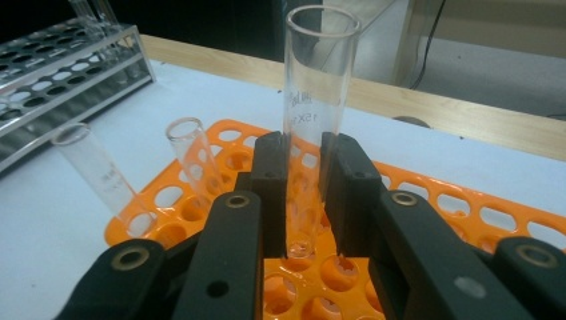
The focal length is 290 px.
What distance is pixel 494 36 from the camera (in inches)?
45.50

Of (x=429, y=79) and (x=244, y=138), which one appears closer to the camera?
(x=244, y=138)

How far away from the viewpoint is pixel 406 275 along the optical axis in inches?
2.32

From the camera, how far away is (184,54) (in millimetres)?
496

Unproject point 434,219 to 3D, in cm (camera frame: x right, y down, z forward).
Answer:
(3.5, 1.4, 6.6)

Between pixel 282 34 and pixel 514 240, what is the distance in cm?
164.6

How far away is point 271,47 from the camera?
1.538 m

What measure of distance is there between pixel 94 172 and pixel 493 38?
58.10 inches

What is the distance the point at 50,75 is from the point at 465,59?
2.121m

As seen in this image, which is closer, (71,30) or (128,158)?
(128,158)

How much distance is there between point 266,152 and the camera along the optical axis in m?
0.091

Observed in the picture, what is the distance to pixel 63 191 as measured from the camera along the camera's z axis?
0.255 m

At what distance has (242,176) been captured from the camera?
0.322 feet

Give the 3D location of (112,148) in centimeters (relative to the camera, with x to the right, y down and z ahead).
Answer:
(-17.3, -1.1, 29.4)

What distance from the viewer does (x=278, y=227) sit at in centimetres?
8.2

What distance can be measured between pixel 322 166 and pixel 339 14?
0.129ft

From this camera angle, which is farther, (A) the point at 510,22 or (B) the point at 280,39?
(B) the point at 280,39
